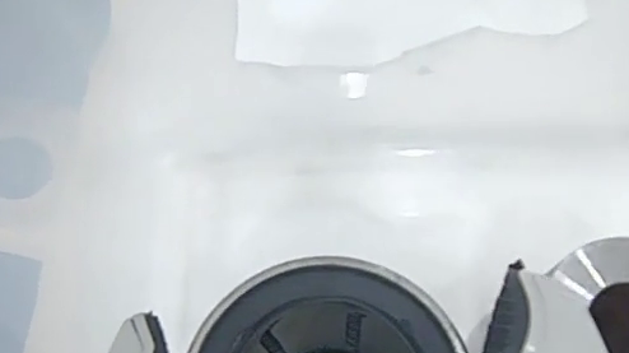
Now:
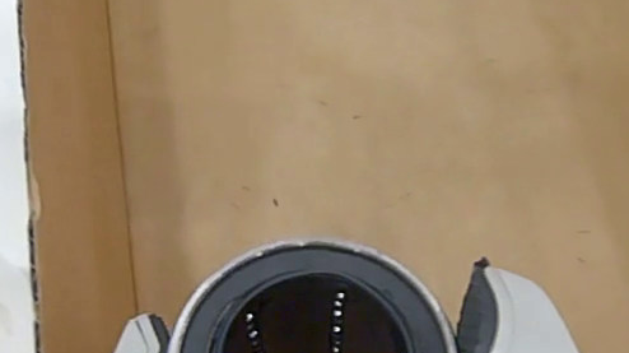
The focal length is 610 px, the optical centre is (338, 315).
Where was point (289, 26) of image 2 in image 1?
out of view
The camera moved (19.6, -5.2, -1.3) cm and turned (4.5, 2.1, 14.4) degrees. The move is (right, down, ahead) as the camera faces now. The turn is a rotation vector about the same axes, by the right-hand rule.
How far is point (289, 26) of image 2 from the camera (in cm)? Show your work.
In image 1: out of view, so can't triangulate
Depth by eye ≈ 21.8 cm
